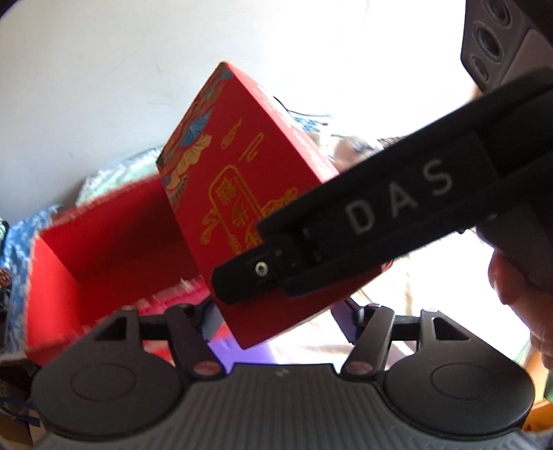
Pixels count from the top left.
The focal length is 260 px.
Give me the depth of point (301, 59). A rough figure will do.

59 cm

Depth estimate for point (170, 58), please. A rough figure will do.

46 cm

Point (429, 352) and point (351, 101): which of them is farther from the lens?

point (351, 101)

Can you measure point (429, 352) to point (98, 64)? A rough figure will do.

70 cm

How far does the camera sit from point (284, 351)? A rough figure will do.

27 cm

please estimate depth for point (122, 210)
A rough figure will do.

29 cm

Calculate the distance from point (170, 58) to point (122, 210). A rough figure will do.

41 cm

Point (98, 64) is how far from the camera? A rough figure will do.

38 cm

